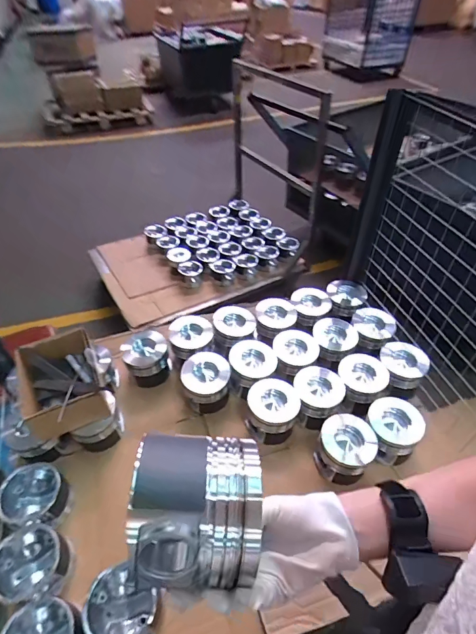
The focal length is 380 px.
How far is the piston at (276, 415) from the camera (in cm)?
87.7
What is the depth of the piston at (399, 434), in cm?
83.7
